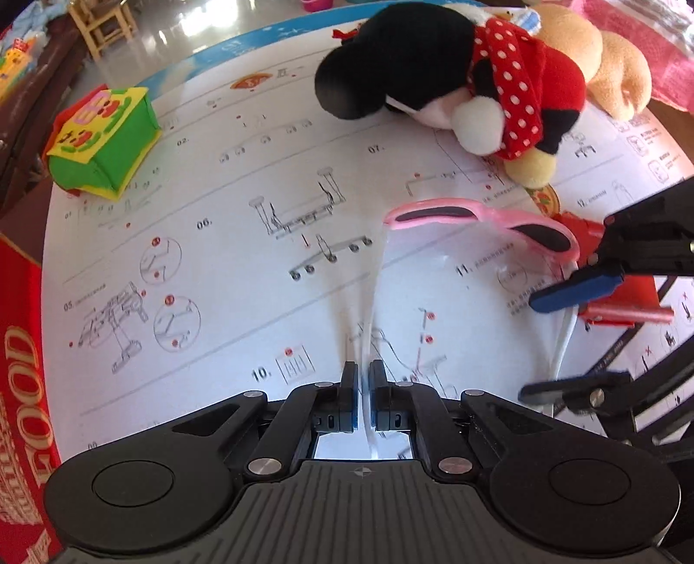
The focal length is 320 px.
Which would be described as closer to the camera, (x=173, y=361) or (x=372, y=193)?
(x=173, y=361)

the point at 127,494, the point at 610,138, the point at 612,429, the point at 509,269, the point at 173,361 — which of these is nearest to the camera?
the point at 127,494

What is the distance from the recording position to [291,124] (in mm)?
231

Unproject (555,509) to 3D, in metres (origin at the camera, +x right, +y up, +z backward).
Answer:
(0.033, -0.036, -0.038)

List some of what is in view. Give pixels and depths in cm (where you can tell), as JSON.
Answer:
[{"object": "plush mouse", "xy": [456, 87], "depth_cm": 17.2}, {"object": "red box", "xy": [22, 347]}, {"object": "paper-covered counter", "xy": [217, 260], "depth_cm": 19.2}, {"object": "sunglasses", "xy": [490, 212]}]

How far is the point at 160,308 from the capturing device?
18.0 cm

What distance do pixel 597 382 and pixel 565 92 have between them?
17.4 cm

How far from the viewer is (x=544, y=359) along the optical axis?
17.4 cm

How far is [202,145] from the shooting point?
0.737 ft

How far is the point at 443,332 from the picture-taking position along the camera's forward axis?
0.180 metres

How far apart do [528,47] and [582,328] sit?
0.615 ft

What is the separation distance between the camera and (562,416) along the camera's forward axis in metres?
0.162

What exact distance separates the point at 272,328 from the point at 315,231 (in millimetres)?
66

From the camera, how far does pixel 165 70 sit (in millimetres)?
280

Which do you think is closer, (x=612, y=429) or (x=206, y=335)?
(x=612, y=429)

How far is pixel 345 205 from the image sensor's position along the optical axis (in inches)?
8.10

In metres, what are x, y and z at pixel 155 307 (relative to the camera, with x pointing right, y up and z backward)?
(-0.133, -0.008, -0.180)

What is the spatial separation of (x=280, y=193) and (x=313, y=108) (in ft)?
0.310
